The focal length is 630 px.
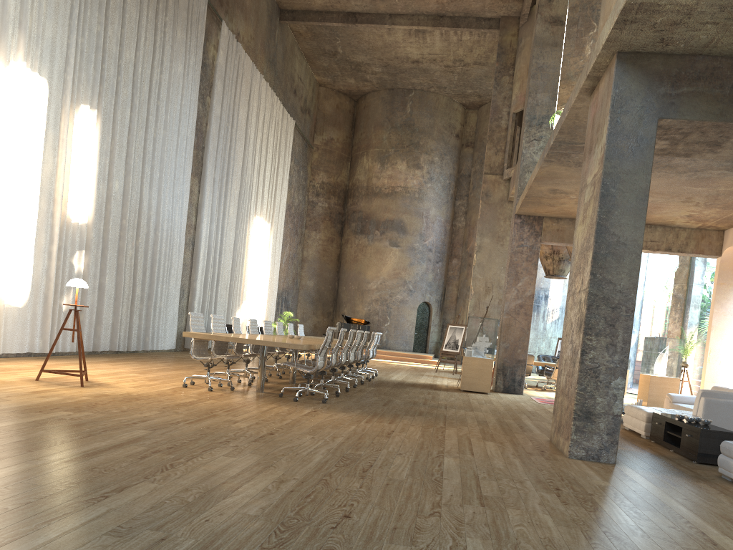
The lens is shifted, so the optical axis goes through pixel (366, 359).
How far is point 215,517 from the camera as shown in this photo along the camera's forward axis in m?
3.15

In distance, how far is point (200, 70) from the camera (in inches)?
608

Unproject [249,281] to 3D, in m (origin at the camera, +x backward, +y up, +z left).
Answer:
(-20.66, 2.59, 3.84)

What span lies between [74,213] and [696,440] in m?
10.3

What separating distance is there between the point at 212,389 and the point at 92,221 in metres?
5.23

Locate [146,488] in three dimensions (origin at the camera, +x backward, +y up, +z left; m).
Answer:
(-3.53, -0.72, 1.23)

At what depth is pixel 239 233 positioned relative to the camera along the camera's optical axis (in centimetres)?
1924

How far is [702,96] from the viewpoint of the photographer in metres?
5.79

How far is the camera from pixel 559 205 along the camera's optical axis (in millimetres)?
12312

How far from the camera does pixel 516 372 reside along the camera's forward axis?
13616 mm

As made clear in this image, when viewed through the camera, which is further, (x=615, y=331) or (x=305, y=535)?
(x=615, y=331)

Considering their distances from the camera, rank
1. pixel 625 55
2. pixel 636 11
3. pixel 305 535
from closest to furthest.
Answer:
pixel 305 535
pixel 636 11
pixel 625 55

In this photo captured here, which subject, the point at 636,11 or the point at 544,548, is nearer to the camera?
the point at 544,548

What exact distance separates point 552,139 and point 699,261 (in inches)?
803

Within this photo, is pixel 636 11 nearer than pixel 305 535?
No

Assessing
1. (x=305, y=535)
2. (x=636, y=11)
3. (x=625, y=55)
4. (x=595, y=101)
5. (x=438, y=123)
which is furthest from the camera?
(x=438, y=123)

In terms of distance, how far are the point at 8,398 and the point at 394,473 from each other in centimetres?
399

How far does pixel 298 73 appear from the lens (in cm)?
2436

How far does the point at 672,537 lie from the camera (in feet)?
12.0

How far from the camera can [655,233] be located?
43.1 feet

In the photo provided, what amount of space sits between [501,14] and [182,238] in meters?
12.9

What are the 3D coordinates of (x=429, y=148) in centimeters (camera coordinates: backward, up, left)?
(-2723, 915, -274)

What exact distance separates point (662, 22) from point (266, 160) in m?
17.2
